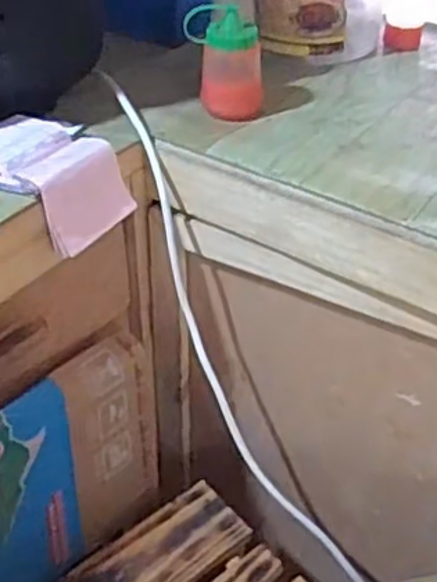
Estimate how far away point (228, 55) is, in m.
0.895
